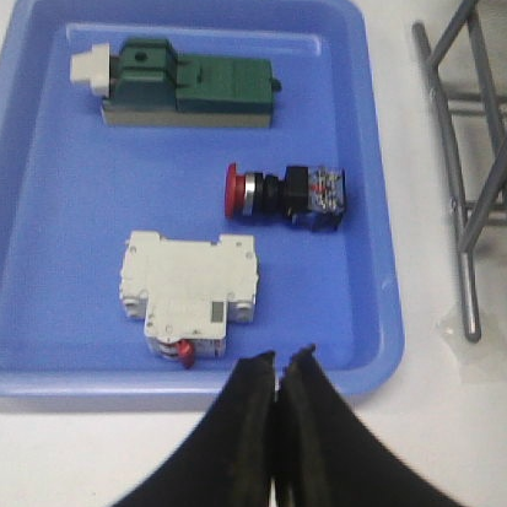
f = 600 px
Prompt: If a strip of tape covers one side edge of the picture far enough to hide the button at (286, 193) but not the green block at (193, 81), which edge is it on: right or left?
Response: right

Prompt: A point one quarter of the way from the button at (286, 193) toward the green block at (193, 81) lies on which side of the button at (286, 193), right or left?
Response: left

Prompt: Judged from the camera's view, is the sentence 'the white breaker is not on the gripper's right' false or true?
Response: true

